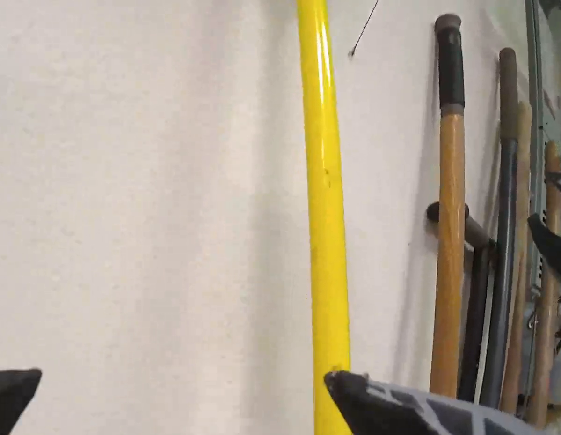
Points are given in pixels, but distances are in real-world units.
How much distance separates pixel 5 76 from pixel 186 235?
181mm

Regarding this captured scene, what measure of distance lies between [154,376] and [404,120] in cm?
50.9

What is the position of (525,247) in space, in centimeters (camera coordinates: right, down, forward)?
(46.4, 5.2, 89.6)

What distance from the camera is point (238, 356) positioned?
0.42 meters

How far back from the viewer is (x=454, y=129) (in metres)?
0.70

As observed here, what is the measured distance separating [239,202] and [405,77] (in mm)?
390

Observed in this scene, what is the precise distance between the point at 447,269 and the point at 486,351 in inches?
9.90

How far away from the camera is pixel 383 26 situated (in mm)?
643

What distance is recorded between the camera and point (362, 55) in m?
0.60

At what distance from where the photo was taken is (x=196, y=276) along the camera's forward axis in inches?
14.91

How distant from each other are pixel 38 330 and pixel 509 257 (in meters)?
0.81

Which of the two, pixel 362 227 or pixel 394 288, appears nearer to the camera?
pixel 362 227

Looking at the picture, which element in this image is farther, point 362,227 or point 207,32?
point 362,227

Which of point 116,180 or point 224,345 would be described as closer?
point 116,180

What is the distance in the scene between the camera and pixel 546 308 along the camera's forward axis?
87.3 cm

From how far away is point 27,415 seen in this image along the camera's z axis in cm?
26.0

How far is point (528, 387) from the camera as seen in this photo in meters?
0.83

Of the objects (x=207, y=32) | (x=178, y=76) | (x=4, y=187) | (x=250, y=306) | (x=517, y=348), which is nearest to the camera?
(x=4, y=187)

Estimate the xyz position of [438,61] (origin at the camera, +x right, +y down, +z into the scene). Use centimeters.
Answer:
(25.1, -24.5, 75.2)

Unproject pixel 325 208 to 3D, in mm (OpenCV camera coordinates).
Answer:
(33, -7, 329)

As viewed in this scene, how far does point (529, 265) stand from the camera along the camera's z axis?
906mm

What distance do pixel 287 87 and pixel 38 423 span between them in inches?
15.10

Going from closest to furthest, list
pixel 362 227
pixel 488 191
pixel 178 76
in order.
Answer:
1. pixel 178 76
2. pixel 362 227
3. pixel 488 191
